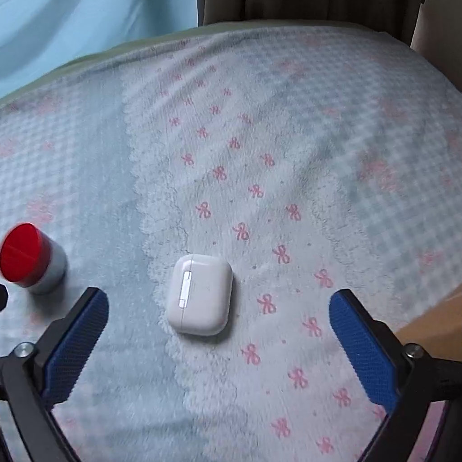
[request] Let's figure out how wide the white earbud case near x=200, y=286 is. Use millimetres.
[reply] 44 millimetres
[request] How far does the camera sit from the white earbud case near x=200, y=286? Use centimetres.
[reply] 18.6 centimetres
